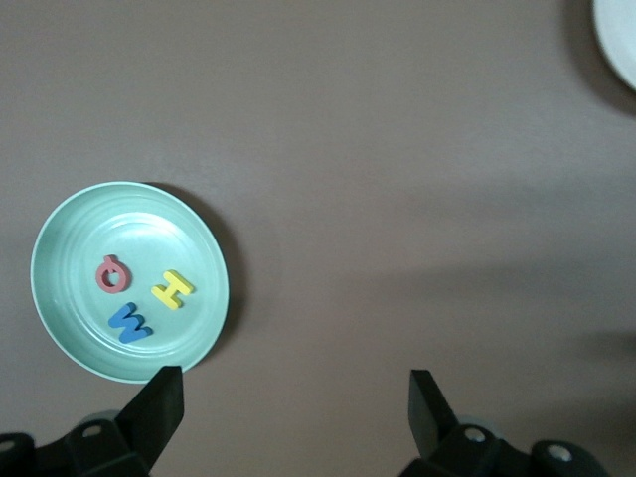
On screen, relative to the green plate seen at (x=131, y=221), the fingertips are lower.
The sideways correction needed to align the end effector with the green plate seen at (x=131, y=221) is 17.9 cm to the left.
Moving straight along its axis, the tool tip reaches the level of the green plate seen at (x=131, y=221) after 22.4 cm.
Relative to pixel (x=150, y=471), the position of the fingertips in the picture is higher.
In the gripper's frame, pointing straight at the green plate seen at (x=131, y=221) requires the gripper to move up.
